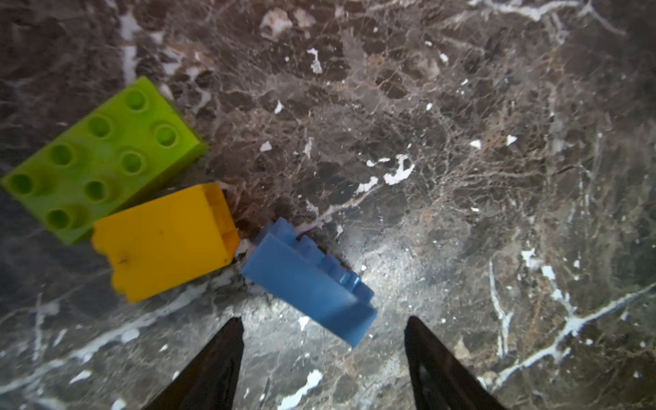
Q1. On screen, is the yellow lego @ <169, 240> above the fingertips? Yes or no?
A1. Yes.

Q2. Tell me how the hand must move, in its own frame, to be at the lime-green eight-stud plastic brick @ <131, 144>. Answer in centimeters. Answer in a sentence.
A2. In the gripper frame, the offset from the fingertips to the lime-green eight-stud plastic brick @ <131, 144> is 7.5 centimeters left, 6.4 centimeters up and 3.1 centimeters forward.

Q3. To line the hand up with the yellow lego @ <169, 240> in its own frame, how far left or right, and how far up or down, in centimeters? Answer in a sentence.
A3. To line the gripper up with the yellow lego @ <169, 240> in its own frame, it should move 5.6 centimeters left and 3.5 centimeters up.

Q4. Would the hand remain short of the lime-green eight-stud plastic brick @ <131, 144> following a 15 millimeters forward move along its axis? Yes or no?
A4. yes

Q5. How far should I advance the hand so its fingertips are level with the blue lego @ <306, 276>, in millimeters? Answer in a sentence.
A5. The along-axis distance from the fingertips to the blue lego @ <306, 276> works out to 14 millimeters.

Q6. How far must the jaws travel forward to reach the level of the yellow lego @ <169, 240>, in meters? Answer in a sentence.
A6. Moving straight along its axis, the tool tip reaches the level of the yellow lego @ <169, 240> after 0.011 meters.

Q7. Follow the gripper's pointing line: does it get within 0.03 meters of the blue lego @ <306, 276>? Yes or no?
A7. yes

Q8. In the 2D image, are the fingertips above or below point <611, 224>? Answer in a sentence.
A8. The fingertips appear below point <611, 224> in the 2D image.

